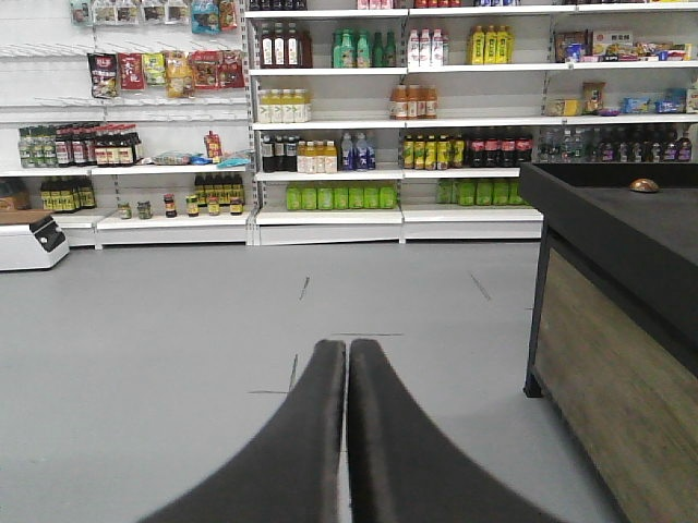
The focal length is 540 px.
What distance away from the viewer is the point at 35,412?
1696 mm

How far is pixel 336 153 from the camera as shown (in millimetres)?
3178

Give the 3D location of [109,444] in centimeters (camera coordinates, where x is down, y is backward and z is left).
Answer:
(56.7, -154.6, 66.6)

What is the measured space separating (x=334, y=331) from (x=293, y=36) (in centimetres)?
171.9

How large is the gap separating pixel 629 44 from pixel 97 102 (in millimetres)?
3200

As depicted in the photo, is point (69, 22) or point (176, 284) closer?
point (176, 284)

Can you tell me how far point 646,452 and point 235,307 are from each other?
1.73 meters

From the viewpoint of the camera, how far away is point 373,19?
10.448 ft

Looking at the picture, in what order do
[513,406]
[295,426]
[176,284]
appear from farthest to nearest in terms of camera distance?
1. [176,284]
2. [513,406]
3. [295,426]

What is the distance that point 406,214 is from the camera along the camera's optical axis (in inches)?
130.39

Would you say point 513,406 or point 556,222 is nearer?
point 556,222

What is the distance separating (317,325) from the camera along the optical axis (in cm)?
223.8

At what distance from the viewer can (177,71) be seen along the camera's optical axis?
327.1 centimetres

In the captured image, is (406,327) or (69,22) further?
(69,22)

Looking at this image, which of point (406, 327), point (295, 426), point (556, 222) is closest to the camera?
point (295, 426)

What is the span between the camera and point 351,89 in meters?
3.36

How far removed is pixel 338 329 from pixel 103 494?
3.437 ft

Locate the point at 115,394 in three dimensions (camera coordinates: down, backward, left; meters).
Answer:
(0.493, -1.782, 0.751)

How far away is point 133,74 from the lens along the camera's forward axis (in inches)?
129.29

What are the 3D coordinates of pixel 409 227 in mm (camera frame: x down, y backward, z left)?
(-104, -3226, -386)

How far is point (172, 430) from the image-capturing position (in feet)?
5.26

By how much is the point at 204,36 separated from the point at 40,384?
224.6 centimetres

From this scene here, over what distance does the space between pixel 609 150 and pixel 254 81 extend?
215.7 centimetres
